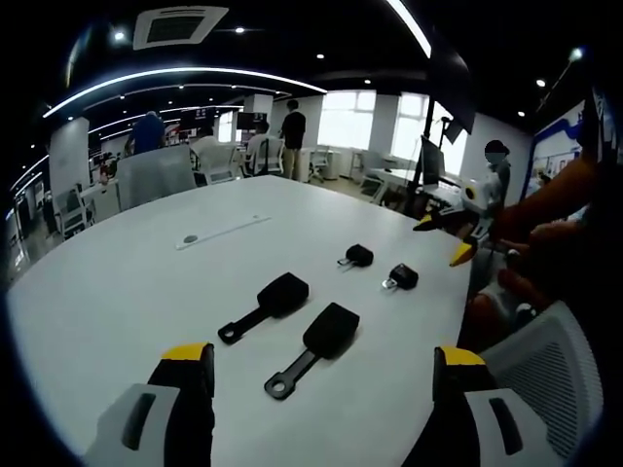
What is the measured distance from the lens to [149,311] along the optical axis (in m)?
0.250

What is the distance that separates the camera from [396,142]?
3566 millimetres

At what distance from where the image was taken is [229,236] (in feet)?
1.618

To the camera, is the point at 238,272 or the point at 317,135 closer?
the point at 238,272

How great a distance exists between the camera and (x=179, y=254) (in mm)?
403

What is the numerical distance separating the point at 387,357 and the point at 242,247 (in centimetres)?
37.8

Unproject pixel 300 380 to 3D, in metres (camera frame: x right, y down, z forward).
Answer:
(-0.025, 0.158, 0.212)

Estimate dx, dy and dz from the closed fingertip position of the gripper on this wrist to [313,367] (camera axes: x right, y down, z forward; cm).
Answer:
(-1.3, 9.0, 11.5)

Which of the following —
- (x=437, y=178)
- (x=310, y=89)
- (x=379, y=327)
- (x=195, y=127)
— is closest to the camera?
(x=379, y=327)

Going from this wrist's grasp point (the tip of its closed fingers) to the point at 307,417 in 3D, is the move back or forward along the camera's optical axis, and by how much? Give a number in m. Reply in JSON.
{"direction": "forward", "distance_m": 0.055}

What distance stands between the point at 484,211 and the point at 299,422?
1.381ft

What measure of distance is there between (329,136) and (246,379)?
17.188ft

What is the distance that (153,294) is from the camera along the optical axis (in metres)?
0.284

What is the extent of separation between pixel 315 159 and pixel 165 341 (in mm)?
4341

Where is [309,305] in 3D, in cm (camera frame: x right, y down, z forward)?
(-2.0, 9.1, 32.4)

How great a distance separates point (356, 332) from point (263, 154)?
292.9 centimetres

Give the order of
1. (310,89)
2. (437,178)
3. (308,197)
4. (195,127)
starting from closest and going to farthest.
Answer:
(308,197) < (437,178) < (195,127) < (310,89)

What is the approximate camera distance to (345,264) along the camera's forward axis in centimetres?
43.2

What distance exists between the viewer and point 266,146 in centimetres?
258.4

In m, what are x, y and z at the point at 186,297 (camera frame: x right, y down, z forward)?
(-0.236, 0.084, 0.299)

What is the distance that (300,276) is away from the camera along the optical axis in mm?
387

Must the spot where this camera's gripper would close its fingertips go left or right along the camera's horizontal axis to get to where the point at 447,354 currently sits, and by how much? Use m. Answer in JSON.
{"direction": "right", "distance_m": 0.063}

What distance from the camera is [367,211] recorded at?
75.1cm

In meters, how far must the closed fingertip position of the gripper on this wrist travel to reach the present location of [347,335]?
0.146

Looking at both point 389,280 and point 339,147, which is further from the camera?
point 339,147

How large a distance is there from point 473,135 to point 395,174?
2.397m

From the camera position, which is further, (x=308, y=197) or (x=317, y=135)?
(x=317, y=135)
